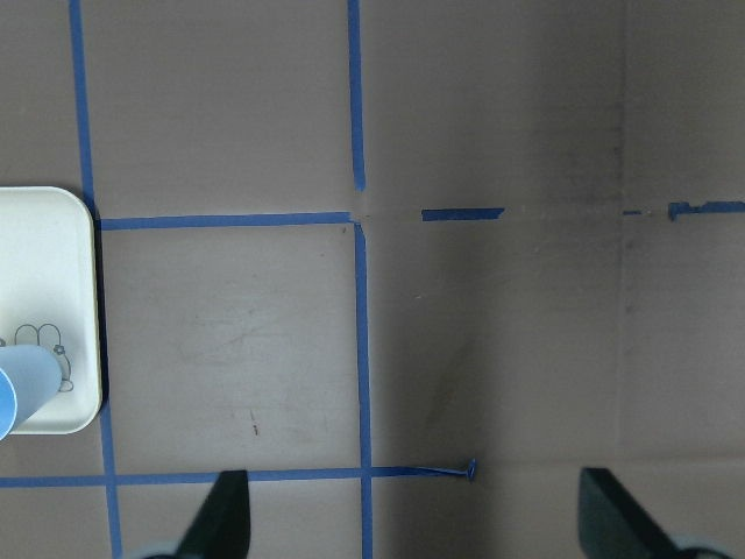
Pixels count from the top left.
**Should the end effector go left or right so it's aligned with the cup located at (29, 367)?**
left

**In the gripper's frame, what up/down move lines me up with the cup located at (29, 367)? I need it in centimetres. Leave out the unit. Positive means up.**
-4.3

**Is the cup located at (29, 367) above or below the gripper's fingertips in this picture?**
above

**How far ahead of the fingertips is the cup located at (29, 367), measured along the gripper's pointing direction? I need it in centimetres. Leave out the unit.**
28.2

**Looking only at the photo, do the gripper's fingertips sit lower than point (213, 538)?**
no

